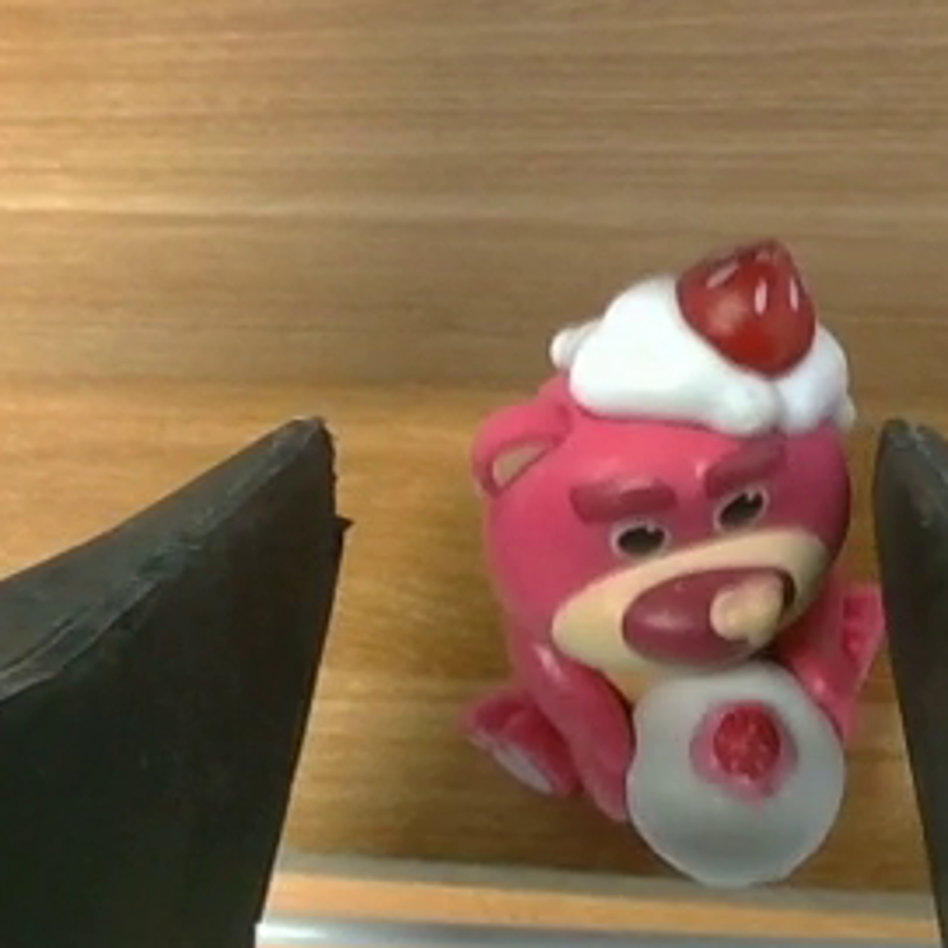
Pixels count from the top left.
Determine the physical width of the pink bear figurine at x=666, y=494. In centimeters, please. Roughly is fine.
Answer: 3 cm.
